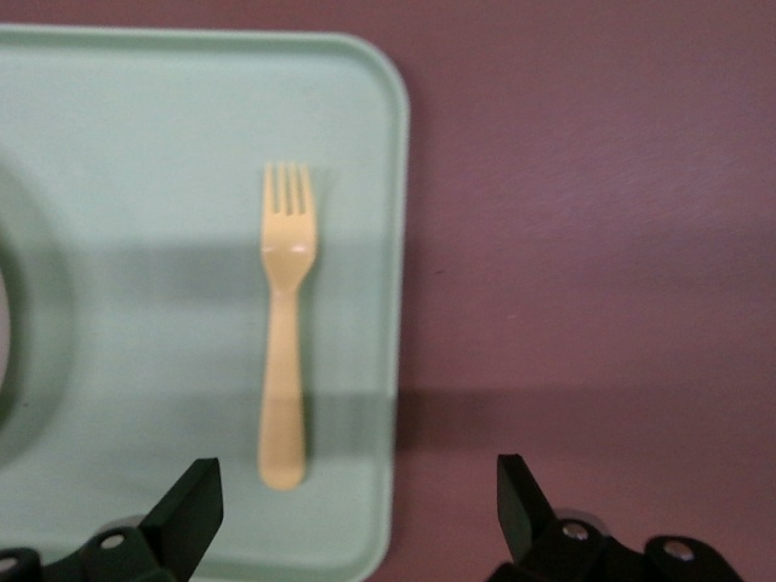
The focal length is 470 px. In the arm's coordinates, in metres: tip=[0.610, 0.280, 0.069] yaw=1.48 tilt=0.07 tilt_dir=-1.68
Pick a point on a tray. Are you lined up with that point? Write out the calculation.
Tray: at (144, 182)
Where the gripper would land: (377, 401)
Offset right in the image: about -0.109 m
Offset up in the image: about 0.106 m
Image right, in the arm's axes = (cos(yaw), sin(yaw)) = (cos(1.48), sin(1.48)) = (0.091, 0.996)
Image up, in the arm's axes = (-sin(yaw), cos(yaw)) = (-0.996, 0.091)
Move = offset right * image right + offset up * image up = -0.109 * (0.091, 0.996) + 0.106 * (-0.996, 0.091) = (-0.115, -0.099) m
Goal = tip + move = (0.610, 0.280) + (-0.115, -0.099) = (0.495, 0.181) m
Length of the move = sqrt((-0.115)^2 + (-0.099)^2) = 0.152 m
Lined up (within 0.02 m)? 0.152 >= 0.02, so no
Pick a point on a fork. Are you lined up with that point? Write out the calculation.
Fork: at (286, 327)
Where the gripper would land: (377, 401)
Offset right in the image: about -0.042 m
Offset up in the image: about 0.036 m
Image right, in the arm's axes = (cos(yaw), sin(yaw)) = (cos(1.48), sin(1.48)) = (0.091, 0.996)
Image up, in the arm's axes = (-sin(yaw), cos(yaw)) = (-0.996, 0.091)
Move = offset right * image right + offset up * image up = -0.042 * (0.091, 0.996) + 0.036 * (-0.996, 0.091) = (-0.040, -0.039) m
Goal = tip + move = (0.610, 0.280) + (-0.040, -0.039) = (0.570, 0.241) m
Length of the move = sqrt((-0.040)^2 + (-0.039)^2) = 0.056 m
Lined up (within 0.02 m)? 0.056 >= 0.02, so no
